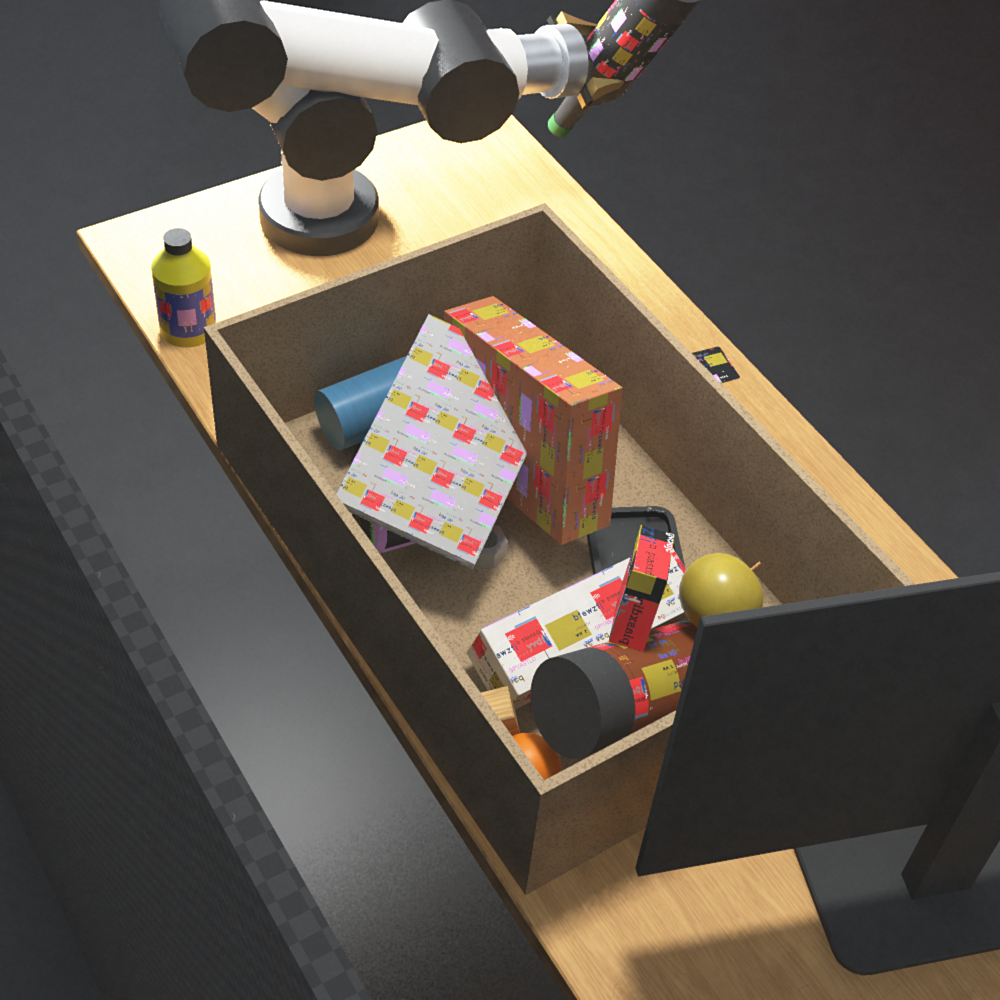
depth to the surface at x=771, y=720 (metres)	1.14
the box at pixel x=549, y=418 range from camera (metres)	1.49
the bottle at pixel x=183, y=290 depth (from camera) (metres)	1.72
